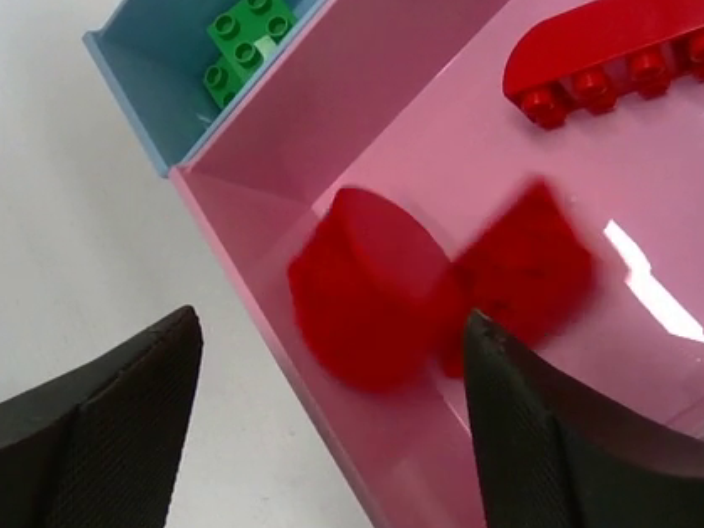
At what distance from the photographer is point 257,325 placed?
18.8cm

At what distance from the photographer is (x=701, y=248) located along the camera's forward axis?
0.20 metres

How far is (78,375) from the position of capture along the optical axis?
104 millimetres

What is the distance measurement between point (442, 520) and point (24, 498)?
0.13 meters

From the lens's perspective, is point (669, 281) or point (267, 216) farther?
point (267, 216)

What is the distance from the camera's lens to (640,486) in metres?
0.06

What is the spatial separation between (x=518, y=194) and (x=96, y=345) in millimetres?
227

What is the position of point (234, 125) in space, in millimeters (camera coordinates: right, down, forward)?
(-37, -44, 208)

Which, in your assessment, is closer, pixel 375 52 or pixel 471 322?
pixel 471 322

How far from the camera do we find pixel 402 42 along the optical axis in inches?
8.71

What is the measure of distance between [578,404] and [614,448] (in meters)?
0.02

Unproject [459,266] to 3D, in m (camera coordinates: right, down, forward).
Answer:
(0.034, 0.001, 0.205)

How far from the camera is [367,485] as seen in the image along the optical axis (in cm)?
16.7

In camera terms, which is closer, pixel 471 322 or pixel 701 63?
pixel 471 322

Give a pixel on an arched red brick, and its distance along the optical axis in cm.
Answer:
(625, 49), 18.1 cm

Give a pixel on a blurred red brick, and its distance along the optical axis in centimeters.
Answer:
[432,285], 19.3 centimeters

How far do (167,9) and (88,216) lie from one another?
5.56 inches

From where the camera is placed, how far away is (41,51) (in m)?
0.39

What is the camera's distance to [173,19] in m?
0.25
